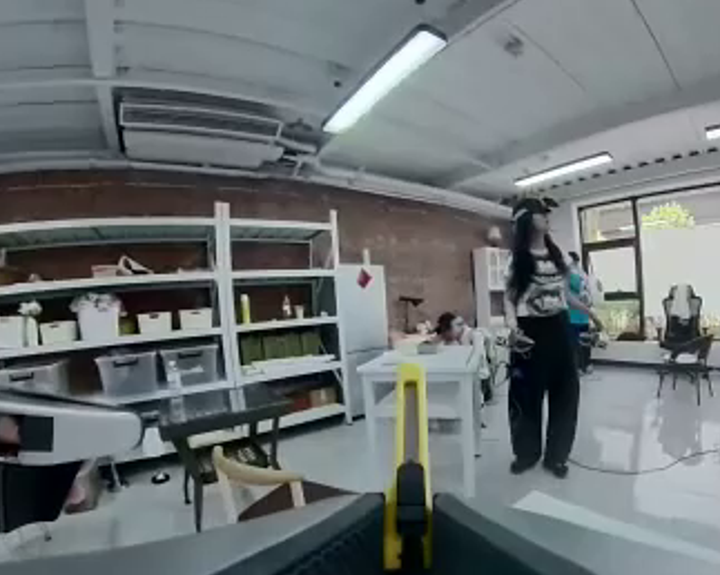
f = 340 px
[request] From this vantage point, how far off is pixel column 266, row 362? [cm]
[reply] Approx. 292 cm
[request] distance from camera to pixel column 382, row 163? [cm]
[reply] Approx. 427 cm
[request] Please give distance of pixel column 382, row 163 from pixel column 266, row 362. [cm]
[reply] Approx. 282 cm
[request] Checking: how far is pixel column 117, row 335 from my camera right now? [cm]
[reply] Approx. 231 cm
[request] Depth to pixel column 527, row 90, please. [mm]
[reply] Approx. 2589 mm
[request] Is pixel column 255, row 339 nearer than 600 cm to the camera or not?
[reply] Yes
